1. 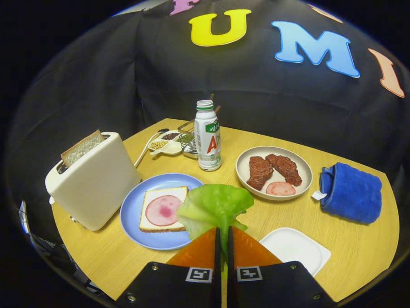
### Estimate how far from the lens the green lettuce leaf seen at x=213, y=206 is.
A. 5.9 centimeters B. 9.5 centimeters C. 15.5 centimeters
C

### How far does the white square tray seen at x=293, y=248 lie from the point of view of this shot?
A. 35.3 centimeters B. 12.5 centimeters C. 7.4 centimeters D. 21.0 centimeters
D

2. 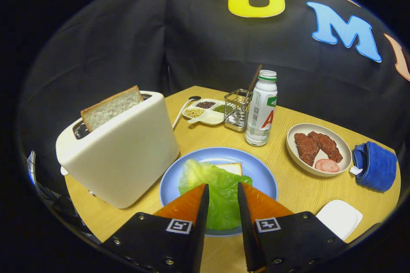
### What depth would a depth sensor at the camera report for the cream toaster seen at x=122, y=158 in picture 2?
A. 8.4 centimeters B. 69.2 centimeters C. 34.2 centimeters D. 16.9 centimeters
D

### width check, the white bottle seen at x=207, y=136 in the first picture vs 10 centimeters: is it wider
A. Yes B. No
B

